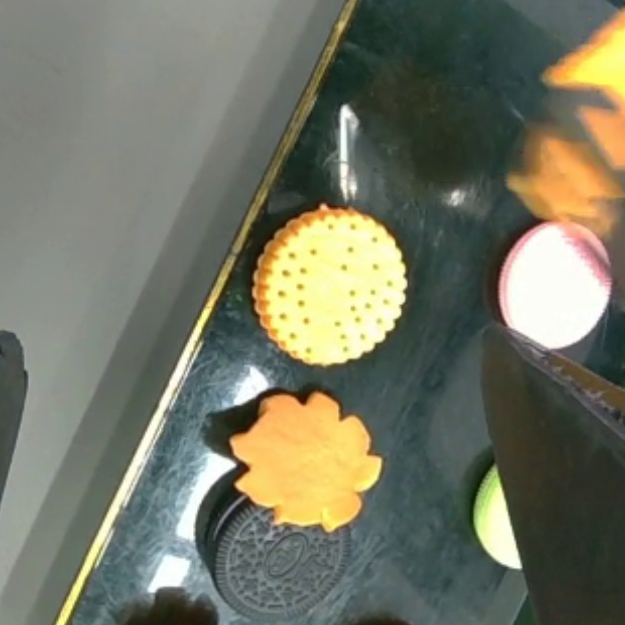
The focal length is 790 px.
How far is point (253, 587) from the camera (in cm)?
24.2
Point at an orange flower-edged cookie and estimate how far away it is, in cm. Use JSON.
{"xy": [307, 458], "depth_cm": 23.6}
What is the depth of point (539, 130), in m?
0.27
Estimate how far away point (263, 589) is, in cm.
24.4
